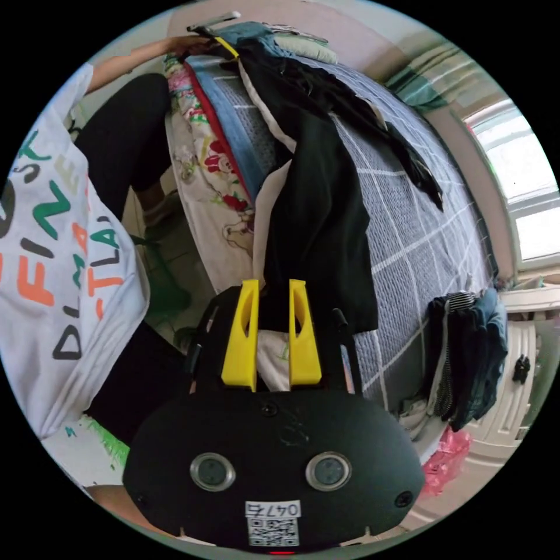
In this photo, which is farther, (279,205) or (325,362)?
(279,205)

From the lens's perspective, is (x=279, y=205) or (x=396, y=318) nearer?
(x=279, y=205)

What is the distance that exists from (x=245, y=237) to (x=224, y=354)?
0.14 meters

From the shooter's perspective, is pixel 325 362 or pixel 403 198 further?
pixel 403 198

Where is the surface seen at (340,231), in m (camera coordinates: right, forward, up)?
(0.072, 0.185, 0.061)

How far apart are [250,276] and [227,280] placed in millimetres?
26

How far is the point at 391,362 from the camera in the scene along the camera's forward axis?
23.0cm

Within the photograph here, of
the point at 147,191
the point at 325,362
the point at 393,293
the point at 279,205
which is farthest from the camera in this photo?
the point at 147,191

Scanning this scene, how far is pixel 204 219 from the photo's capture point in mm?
169

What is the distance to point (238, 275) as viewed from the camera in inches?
6.92

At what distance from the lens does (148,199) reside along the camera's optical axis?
33.9 cm

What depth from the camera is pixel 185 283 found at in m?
0.54

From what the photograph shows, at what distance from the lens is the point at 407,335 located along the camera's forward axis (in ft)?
0.81

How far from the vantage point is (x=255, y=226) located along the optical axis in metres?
0.17

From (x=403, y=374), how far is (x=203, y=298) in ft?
2.06

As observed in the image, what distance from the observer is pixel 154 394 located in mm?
165

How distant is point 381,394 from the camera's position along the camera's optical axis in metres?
0.22

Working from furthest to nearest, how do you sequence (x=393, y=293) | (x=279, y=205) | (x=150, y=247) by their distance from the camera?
(x=150, y=247) → (x=393, y=293) → (x=279, y=205)

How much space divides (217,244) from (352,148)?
30.9 cm

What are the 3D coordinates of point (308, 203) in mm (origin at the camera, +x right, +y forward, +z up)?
(31, 171, 89)

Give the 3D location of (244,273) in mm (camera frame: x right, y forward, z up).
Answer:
(-40, 177, 10)

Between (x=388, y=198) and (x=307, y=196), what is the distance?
21.7 cm

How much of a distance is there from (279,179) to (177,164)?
155mm
